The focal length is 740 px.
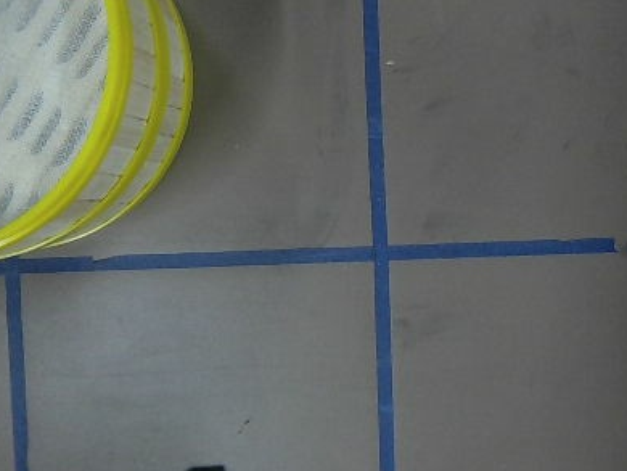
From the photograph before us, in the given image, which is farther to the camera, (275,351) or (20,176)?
(275,351)

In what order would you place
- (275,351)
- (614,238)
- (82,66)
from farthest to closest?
1. (275,351)
2. (614,238)
3. (82,66)

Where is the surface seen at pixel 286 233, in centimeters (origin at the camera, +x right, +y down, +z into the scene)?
(-1.7, -0.1, 49.5)

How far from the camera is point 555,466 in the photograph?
0.486 m

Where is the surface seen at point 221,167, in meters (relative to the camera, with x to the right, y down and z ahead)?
(-0.060, -0.045, 0.497)

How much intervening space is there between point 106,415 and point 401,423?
196mm

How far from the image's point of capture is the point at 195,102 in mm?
496

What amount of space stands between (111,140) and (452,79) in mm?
217

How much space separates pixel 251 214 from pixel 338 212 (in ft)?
0.188

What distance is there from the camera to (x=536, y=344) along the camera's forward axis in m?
0.481

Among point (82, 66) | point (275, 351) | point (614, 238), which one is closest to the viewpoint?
point (82, 66)

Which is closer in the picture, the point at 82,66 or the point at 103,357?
the point at 82,66

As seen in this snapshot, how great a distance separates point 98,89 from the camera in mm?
413

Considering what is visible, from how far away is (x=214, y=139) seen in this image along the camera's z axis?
1.628 ft

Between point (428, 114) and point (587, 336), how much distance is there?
18.0 cm

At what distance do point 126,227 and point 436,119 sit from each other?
21.6 centimetres

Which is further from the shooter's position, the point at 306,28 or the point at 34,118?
the point at 306,28

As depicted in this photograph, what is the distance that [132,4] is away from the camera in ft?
1.280

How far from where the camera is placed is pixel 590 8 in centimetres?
45.8

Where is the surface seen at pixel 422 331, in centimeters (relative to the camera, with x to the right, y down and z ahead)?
(7.2, 6.4, 49.0)

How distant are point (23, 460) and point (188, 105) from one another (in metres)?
0.263

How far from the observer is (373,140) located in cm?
48.3

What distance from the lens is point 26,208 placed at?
0.424m
